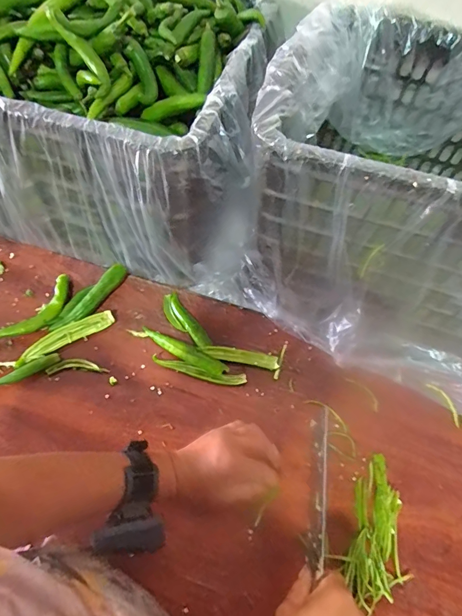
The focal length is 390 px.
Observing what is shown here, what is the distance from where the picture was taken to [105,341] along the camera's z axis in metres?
0.550

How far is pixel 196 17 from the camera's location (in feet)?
1.670

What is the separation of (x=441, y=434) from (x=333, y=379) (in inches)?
6.09

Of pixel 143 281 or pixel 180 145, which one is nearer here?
pixel 180 145

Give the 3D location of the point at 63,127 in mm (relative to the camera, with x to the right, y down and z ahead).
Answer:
(-169, -182, 395)

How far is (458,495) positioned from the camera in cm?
48.7

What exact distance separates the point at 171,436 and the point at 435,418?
351 mm

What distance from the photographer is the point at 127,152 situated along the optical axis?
1.299 ft

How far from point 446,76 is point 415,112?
0.061 meters

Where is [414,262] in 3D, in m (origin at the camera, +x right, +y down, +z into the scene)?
(0.206, -0.051, 0.440)

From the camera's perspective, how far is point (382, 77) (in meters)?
0.582

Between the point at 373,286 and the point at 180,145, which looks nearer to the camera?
the point at 180,145

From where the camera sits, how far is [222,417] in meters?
0.513

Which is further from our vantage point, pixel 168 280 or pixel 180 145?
pixel 168 280

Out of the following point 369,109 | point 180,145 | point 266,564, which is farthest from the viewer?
point 369,109

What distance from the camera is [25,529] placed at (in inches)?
12.91

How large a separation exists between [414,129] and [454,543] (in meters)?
0.589

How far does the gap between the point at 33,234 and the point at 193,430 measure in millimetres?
388

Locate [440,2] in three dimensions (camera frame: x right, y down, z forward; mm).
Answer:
(278, -406, 520)

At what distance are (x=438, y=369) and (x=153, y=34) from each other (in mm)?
579

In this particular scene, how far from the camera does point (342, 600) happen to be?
32.2 cm

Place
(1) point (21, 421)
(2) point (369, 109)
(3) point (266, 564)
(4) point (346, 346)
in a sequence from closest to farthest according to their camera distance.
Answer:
(3) point (266, 564) → (1) point (21, 421) → (4) point (346, 346) → (2) point (369, 109)

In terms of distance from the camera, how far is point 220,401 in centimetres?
52.3
